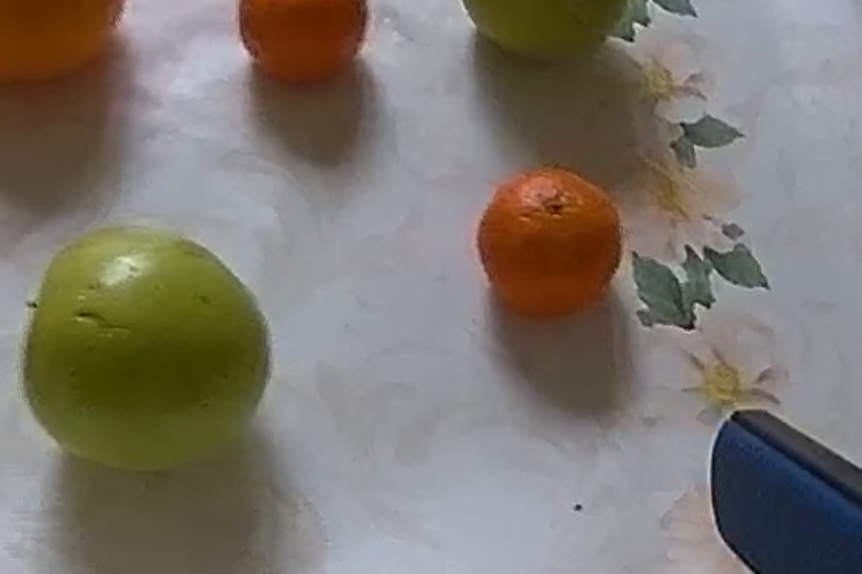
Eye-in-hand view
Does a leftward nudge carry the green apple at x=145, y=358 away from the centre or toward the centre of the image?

away from the centre

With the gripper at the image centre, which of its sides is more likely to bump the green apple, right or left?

left

